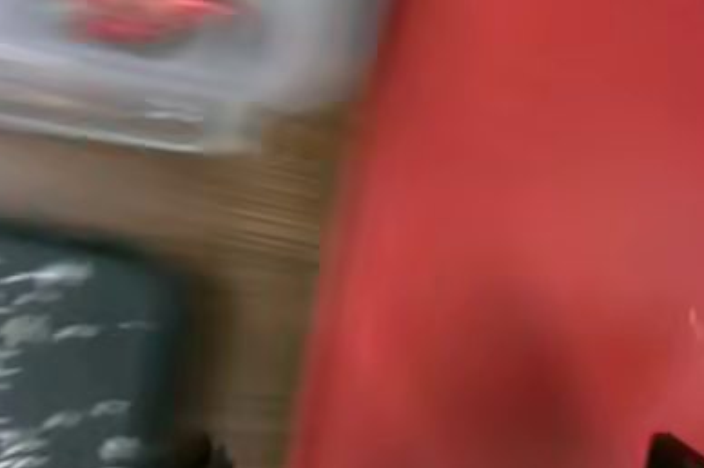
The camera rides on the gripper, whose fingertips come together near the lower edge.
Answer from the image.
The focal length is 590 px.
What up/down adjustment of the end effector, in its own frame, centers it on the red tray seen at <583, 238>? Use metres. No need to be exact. 0.04 metres down.
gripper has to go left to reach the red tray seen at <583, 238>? nope
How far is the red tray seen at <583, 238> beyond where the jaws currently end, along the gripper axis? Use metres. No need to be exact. Roughly 0.18 metres.
